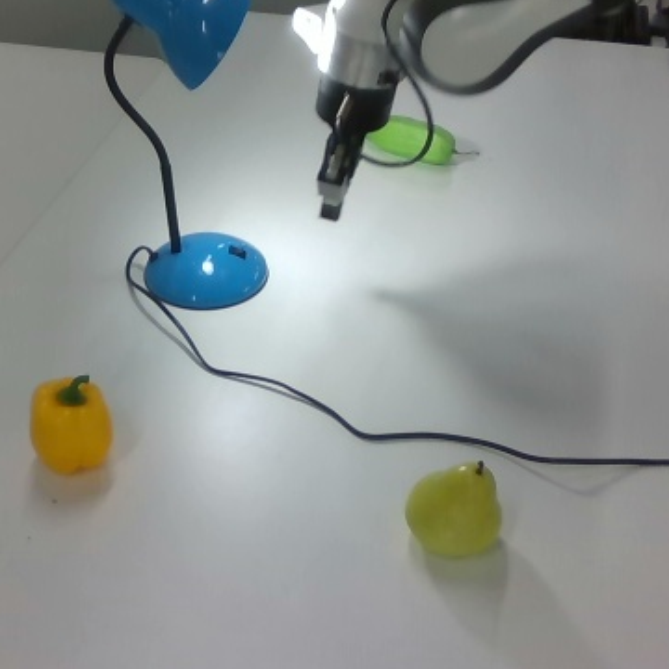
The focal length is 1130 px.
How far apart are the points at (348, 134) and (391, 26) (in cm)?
12.1
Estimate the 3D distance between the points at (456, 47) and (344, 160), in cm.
22.6
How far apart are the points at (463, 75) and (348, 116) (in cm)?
17.9
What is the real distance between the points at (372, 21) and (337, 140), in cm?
13.3
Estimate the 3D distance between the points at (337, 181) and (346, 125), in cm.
5.5
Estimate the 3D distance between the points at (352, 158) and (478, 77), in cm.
23.0
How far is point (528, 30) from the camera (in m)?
0.902
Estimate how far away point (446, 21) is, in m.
0.910
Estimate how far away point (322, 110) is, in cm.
110.7
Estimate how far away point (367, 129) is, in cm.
110.1
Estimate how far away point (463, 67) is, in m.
0.922
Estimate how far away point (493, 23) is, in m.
0.901
